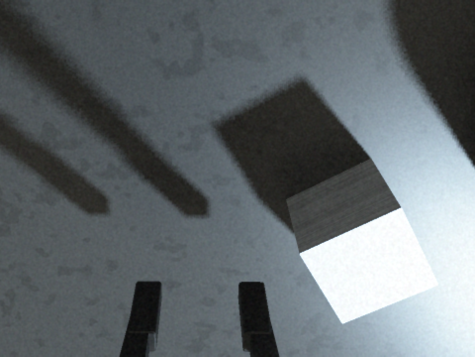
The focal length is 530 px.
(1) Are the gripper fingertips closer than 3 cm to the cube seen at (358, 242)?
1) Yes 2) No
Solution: 2) No
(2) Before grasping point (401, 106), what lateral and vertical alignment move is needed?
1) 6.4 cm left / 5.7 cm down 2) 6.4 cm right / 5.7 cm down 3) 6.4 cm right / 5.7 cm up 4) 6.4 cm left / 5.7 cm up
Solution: 3) 6.4 cm right / 5.7 cm up
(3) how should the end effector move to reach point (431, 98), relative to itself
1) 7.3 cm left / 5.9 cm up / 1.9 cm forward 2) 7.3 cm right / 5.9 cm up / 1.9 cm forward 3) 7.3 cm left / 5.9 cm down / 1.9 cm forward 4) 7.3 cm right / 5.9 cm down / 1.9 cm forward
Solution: 2) 7.3 cm right / 5.9 cm up / 1.9 cm forward
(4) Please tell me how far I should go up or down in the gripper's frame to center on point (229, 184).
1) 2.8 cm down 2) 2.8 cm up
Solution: 2) 2.8 cm up
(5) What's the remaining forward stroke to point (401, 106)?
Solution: 1.9 cm.
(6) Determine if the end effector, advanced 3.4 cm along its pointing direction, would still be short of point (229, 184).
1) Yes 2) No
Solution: 2) No
